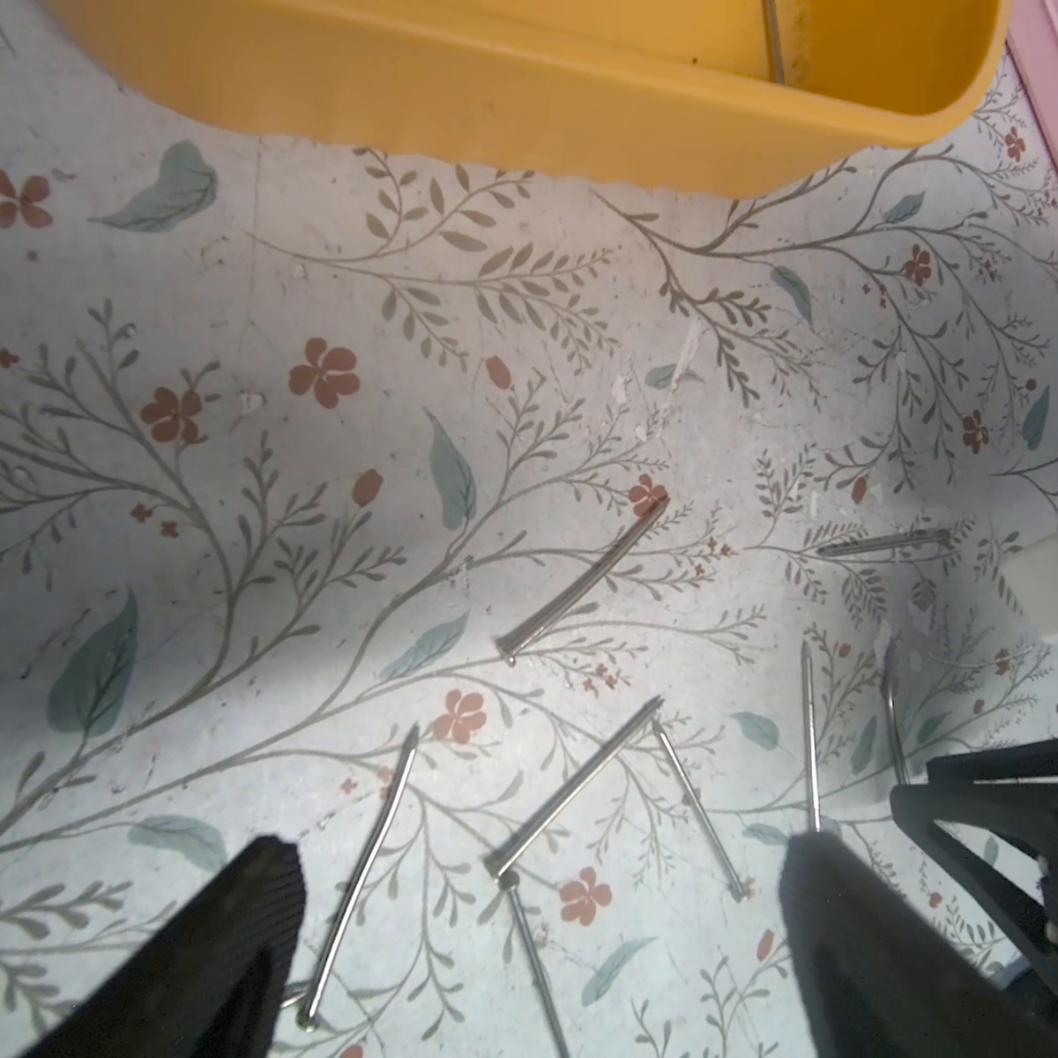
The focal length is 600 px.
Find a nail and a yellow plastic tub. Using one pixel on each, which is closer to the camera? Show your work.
Nail: pixel (627, 733), depth ≈ 19.1 cm
Yellow plastic tub: pixel (603, 90), depth ≈ 12.3 cm
Depths: 12.3 < 19.1
Closer to the camera: yellow plastic tub
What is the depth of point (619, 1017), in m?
0.197
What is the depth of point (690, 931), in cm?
20.8
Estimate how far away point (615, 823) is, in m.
0.193
